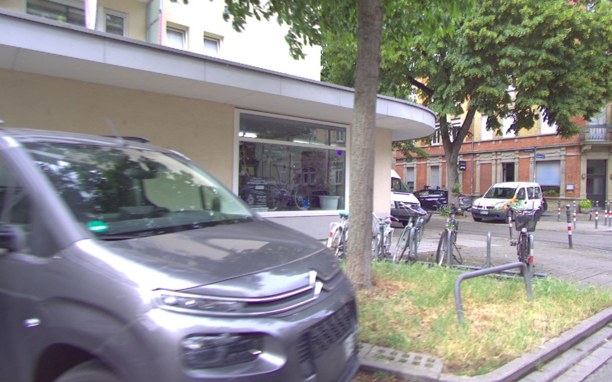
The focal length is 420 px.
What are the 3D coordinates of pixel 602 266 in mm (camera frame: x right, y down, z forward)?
(5385, 1321, 7549)

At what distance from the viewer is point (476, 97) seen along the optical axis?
658 inches

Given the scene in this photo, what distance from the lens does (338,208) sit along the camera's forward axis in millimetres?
11328

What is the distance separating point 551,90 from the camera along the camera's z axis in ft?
54.3

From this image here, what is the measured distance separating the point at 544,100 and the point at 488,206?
4653 mm

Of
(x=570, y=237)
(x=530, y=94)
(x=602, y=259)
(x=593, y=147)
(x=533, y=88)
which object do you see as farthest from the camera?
(x=593, y=147)

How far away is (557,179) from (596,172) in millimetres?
2194

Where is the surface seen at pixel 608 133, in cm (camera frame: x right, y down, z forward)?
(1911, -346, 2612)

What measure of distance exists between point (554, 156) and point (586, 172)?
2176 mm

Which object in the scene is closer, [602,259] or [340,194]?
[602,259]

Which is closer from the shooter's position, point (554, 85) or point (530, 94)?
point (554, 85)

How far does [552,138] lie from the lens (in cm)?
2792

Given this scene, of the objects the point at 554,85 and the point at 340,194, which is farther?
the point at 554,85

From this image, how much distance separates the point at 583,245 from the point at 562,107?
747 centimetres

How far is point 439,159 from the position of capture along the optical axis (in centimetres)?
3645

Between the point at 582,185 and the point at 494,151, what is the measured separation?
6665 millimetres

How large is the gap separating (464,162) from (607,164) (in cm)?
980

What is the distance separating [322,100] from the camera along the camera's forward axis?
28.2 ft

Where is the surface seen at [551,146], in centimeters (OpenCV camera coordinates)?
(1658, -286, 2795)

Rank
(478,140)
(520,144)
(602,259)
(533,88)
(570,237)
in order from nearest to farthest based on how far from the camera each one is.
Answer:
(602,259) < (570,237) < (533,88) < (520,144) < (478,140)

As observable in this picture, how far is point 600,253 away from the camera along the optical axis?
9.20m

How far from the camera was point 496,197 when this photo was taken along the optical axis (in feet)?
60.7

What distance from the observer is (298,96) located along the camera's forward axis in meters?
8.21
